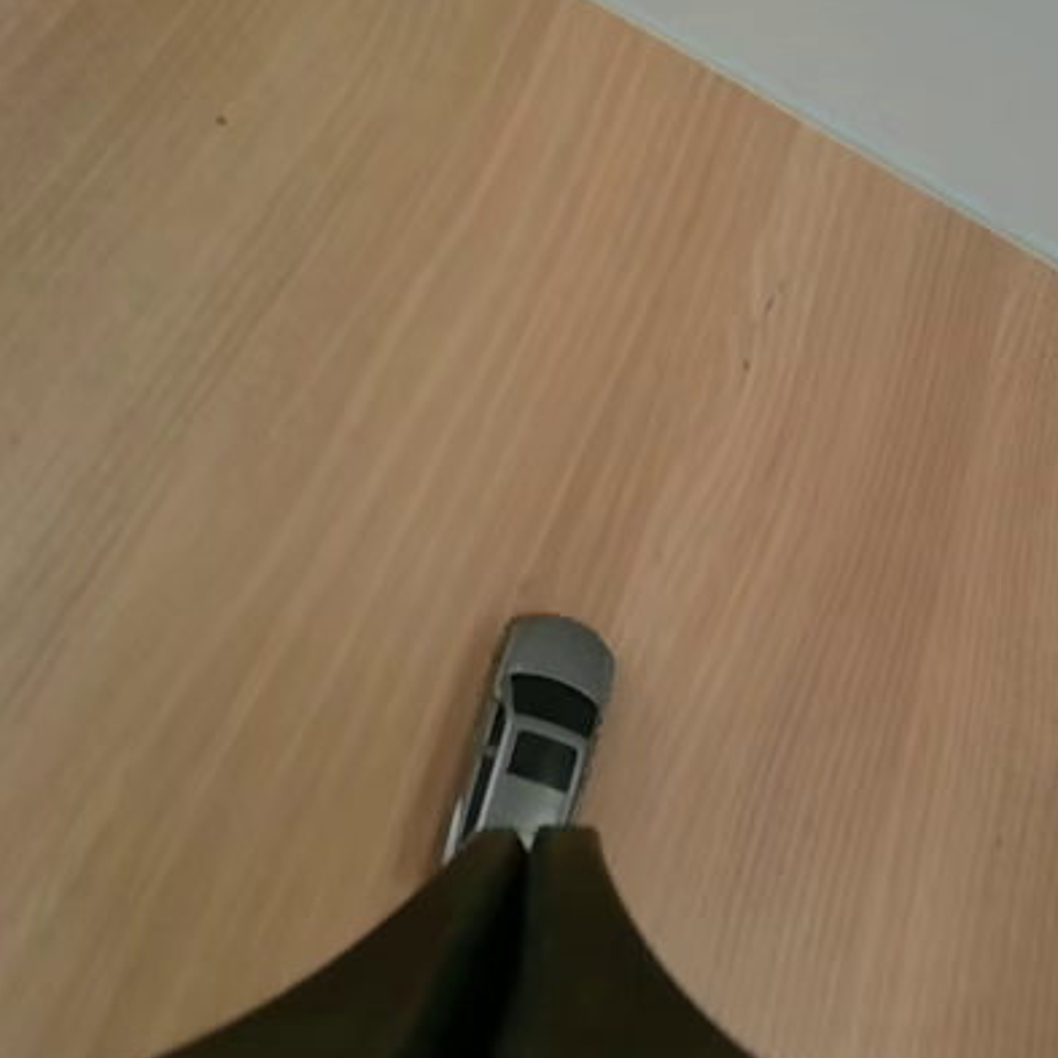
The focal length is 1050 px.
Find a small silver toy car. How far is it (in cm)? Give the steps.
Position in the image: (542, 714)
Edges: (479, 731), (587, 763)
Span in the image = √((587 − 479)² + (763 − 731)²) = 113 px
Actual span ≈ 2.4 cm
Distance = focal length × actual span ÷ span in the image = 1050 × 2.4 ÷ 113 = 22.3 cm
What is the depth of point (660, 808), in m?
0.245
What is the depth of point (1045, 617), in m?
0.303
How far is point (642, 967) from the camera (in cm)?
8.5
